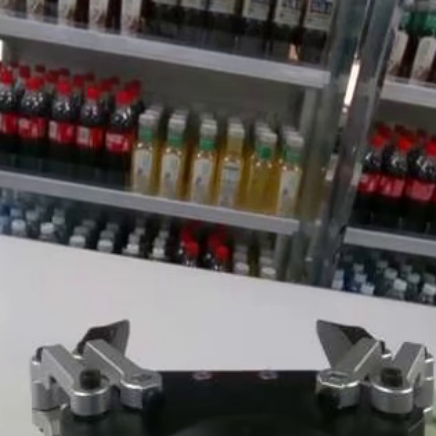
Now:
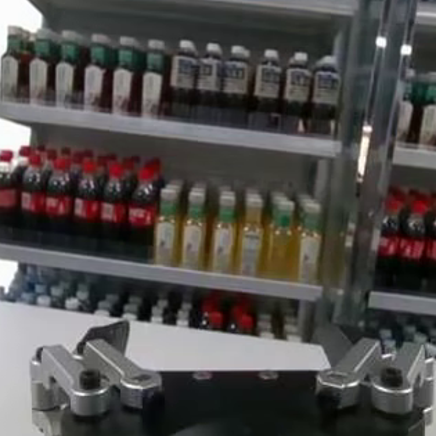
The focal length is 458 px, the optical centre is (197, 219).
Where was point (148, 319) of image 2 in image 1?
[125, 246]
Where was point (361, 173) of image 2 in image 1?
[347, 107]
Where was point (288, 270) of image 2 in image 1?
[267, 203]
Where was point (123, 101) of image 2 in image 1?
[101, 16]
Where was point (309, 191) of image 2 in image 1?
[294, 123]
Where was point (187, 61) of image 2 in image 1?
out of view
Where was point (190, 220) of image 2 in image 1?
[169, 148]
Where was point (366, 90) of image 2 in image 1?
[360, 16]
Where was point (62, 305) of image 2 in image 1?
[38, 230]
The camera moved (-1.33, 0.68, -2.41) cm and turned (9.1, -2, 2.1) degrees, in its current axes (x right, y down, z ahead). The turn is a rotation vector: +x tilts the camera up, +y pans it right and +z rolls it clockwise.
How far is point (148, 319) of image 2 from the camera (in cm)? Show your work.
Match in image 1: (125, 246)
Lens distortion: small
Corrected for the turn = (125, 246) rotated by (-9.1, 2, -2.1) degrees = (142, 322)
Disparity in x = 142 − 148 = -6 px, too small to triangulate
Depth by eye ≈ 123.4 cm
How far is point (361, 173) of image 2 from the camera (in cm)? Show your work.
Match in image 1: (347, 107)
Lens distortion: small
Corrected for the turn = (347, 107) rotated by (-9.1, 2, -2.1) degrees = (358, 175)
Disparity in x = 358 − 361 = -3 px, too small to triangulate
Depth by eye ≈ 99.5 cm
